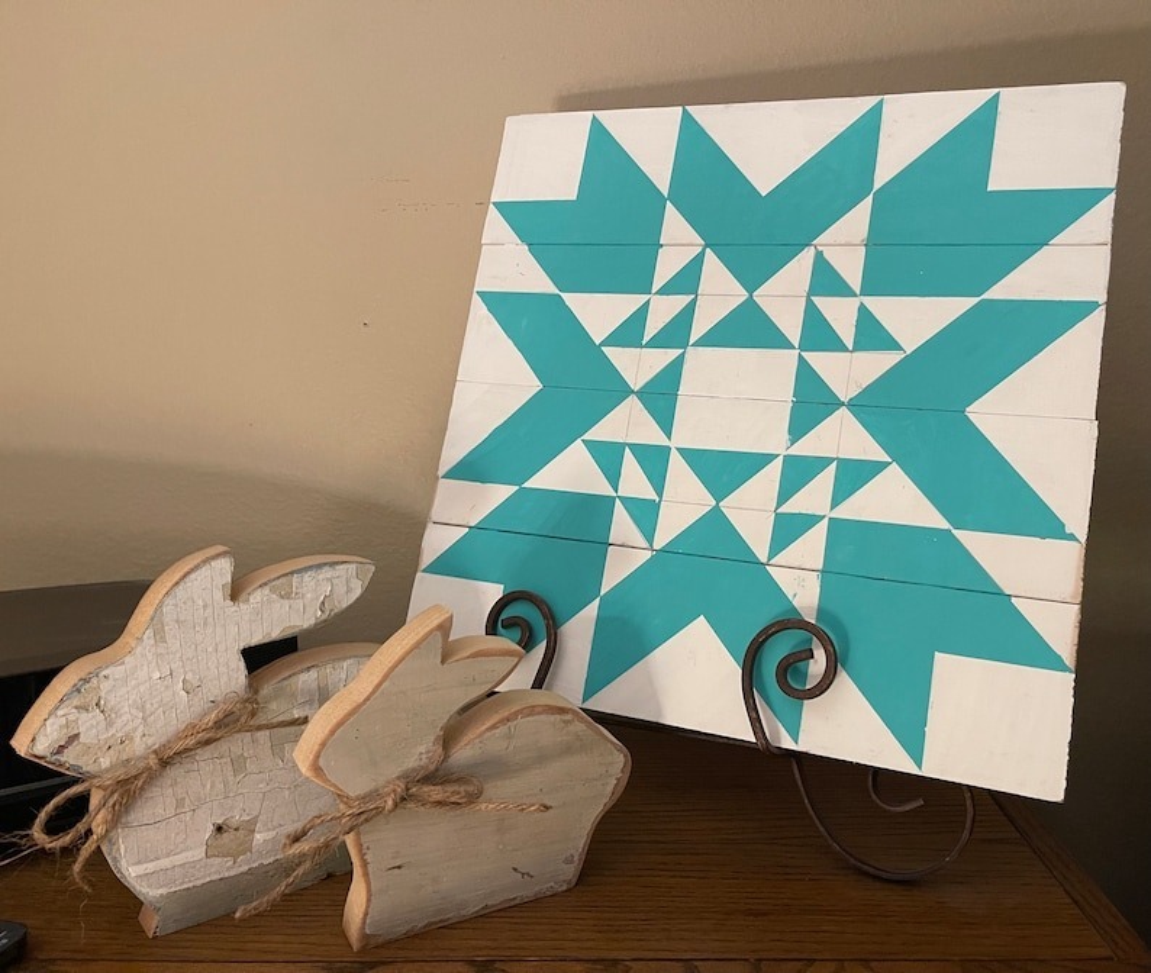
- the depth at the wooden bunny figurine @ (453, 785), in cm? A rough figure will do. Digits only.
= 74
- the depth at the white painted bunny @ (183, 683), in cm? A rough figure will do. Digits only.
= 73
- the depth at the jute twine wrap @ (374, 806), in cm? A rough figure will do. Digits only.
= 72
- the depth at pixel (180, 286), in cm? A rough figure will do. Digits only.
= 105
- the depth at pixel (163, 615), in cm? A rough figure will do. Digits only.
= 72
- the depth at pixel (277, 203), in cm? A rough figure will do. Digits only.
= 104
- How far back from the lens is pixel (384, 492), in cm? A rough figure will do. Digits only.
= 106
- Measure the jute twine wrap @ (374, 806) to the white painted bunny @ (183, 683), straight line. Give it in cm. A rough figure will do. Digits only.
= 10
